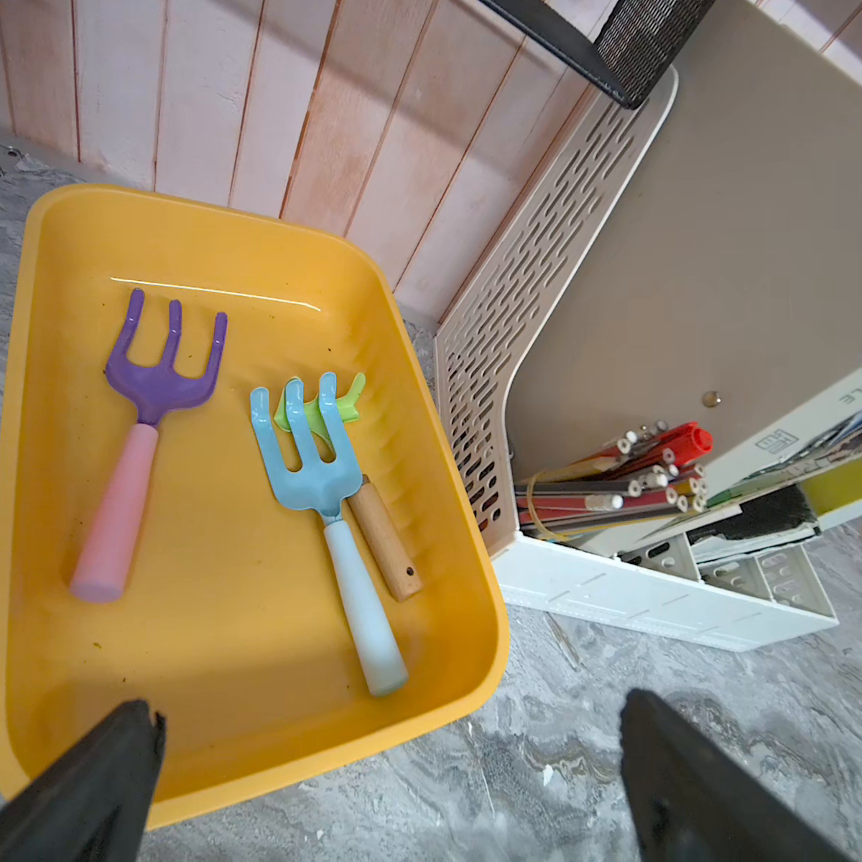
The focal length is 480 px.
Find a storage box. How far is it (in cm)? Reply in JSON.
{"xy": [4, 523], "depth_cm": 20.0}
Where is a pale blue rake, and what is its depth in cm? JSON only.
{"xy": [329, 514], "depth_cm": 32.8}
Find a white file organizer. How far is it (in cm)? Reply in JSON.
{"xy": [530, 299], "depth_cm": 35.6}
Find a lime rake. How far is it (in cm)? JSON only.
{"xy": [385, 534], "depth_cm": 33.0}
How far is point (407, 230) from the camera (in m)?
0.486
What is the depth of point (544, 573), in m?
0.328
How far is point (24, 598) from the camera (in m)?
0.216
